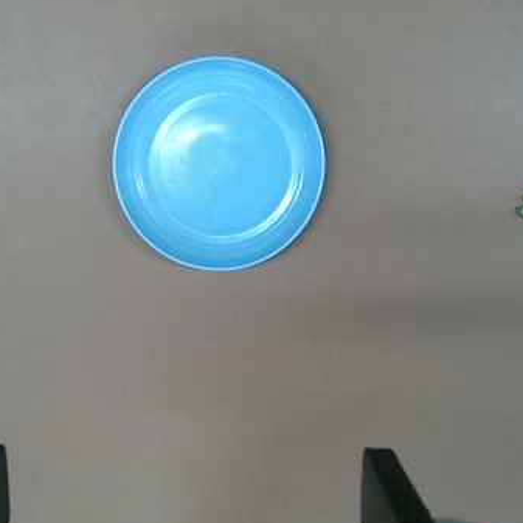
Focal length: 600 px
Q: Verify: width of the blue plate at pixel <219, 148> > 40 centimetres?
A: no
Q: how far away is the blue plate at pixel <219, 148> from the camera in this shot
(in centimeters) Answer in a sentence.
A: That's 58.1 centimetres.
